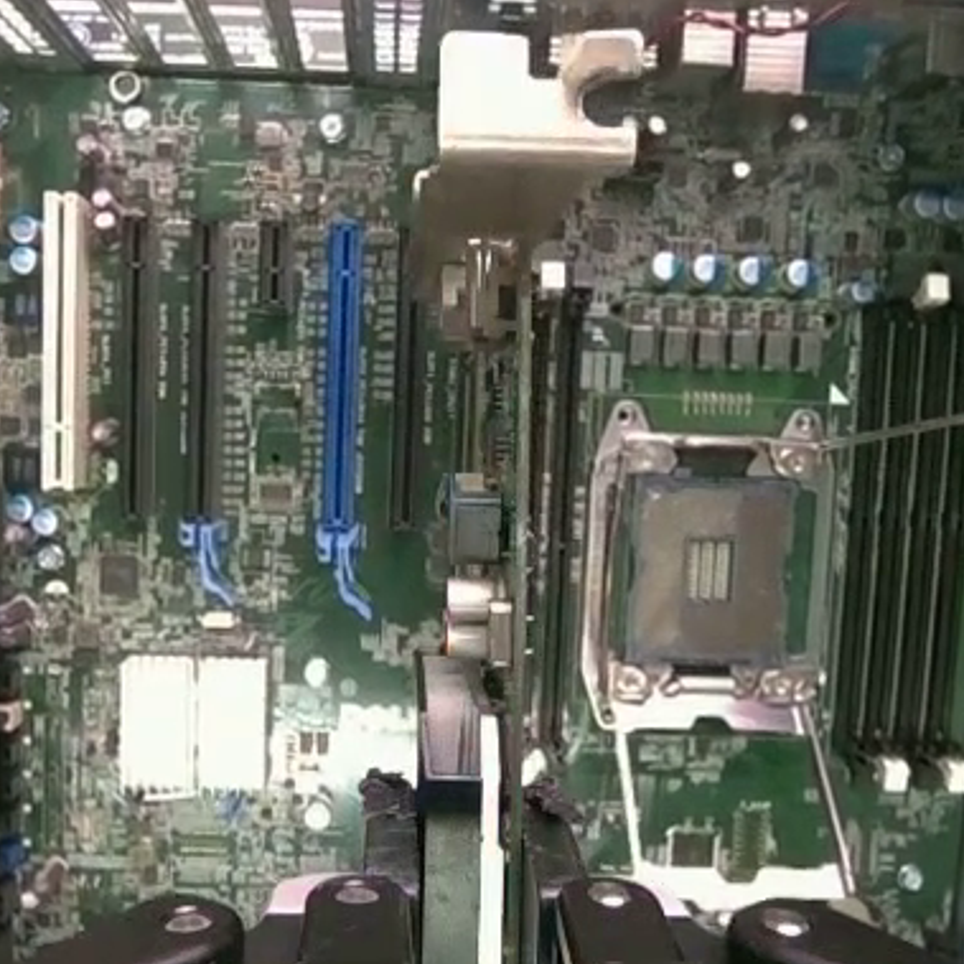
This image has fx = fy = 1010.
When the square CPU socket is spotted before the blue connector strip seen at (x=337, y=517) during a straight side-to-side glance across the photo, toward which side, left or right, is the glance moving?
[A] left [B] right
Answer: A
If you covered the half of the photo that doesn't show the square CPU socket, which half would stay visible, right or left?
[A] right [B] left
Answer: A
